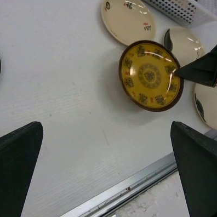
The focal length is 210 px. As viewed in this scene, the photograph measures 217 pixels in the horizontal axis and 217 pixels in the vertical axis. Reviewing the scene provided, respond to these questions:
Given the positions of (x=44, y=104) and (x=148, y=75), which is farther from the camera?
(x=148, y=75)

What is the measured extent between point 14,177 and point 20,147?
16 mm

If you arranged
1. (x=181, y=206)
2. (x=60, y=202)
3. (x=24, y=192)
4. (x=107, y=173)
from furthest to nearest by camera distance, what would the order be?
(x=181, y=206), (x=107, y=173), (x=60, y=202), (x=24, y=192)

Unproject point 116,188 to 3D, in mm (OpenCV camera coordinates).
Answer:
(15, 149, 402)

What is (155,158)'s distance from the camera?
1.491 feet

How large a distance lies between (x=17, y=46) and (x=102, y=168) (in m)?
0.270

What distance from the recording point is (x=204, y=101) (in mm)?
561

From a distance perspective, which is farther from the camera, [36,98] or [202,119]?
[202,119]

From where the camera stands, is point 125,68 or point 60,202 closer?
point 60,202

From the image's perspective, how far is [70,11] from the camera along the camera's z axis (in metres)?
0.450

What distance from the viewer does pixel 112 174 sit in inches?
15.94

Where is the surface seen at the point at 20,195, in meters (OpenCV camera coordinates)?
(-0.048, 0.048, 0.118)

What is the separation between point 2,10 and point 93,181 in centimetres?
35.0

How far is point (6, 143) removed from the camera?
104 mm

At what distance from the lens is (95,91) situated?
1.412 ft

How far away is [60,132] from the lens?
381 mm

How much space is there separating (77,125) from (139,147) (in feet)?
0.462

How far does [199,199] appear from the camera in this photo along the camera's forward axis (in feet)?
0.331

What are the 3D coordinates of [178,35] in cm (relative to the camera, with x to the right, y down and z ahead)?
(19.1, -20.0, 57.4)

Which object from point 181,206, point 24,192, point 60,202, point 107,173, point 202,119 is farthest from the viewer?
point 202,119

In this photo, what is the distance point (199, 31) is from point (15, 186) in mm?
666

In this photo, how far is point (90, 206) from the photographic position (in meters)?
0.374
